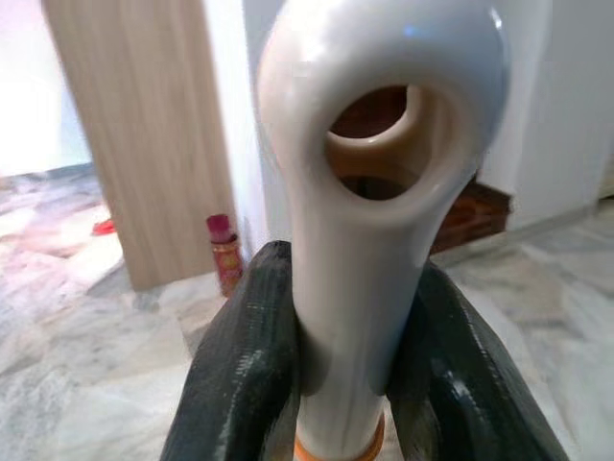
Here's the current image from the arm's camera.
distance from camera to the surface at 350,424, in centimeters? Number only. 8.3
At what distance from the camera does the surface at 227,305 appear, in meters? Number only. 0.069
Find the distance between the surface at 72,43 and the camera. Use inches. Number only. 41.9
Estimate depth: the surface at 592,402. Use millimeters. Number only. 933
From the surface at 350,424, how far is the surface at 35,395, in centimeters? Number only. 128.8
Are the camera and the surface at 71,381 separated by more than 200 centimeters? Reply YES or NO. NO.
